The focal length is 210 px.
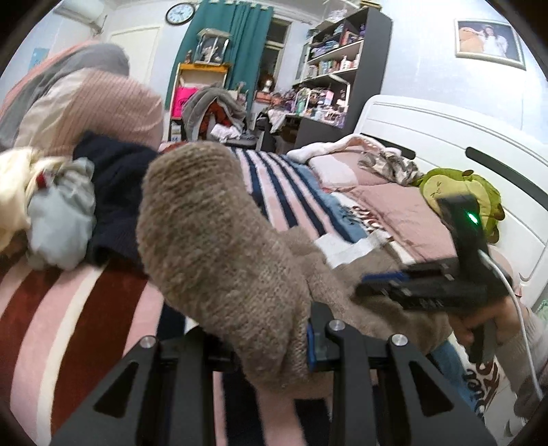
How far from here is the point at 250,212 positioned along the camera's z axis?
0.075 m

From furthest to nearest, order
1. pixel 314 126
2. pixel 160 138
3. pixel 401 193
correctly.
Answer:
pixel 314 126 > pixel 401 193 > pixel 160 138

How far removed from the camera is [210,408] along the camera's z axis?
4.4 cm

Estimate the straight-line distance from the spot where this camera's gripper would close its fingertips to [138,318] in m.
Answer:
0.173

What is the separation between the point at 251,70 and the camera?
2086 mm

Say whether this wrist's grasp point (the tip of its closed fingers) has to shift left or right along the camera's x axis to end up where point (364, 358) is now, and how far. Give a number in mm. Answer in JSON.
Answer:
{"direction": "right", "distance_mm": 32}

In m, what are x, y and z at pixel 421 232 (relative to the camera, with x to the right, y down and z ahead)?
(0.415, 0.002, 0.478)

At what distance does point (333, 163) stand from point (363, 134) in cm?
60.2

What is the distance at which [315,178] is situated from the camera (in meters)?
0.884

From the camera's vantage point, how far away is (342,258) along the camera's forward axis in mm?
324

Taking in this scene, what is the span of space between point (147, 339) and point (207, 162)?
71mm

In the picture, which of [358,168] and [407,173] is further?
[358,168]

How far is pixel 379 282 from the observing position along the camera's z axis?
19.0cm

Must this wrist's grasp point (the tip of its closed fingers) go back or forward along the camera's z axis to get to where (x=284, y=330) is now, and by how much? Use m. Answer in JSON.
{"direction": "back", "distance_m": 0.058}

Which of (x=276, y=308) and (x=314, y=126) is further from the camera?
(x=314, y=126)

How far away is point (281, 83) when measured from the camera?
2361 mm

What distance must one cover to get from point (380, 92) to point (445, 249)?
1.445 meters

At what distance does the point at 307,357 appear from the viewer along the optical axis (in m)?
0.072

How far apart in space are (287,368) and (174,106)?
2703 mm

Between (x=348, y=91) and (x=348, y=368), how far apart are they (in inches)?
71.52

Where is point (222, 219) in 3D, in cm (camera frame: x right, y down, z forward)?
(-1.6, -0.4, 6.5)

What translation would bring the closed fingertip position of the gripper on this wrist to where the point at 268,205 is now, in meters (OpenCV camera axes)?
(-0.011, -0.104, 0.422)

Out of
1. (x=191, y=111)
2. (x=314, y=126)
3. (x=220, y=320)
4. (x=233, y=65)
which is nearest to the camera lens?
(x=220, y=320)

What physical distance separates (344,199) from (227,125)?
4.747 ft

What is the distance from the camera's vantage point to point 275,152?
2.257m

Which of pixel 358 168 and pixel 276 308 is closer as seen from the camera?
pixel 276 308

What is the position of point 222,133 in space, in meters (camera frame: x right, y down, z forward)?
(-0.435, -0.849, 1.652)
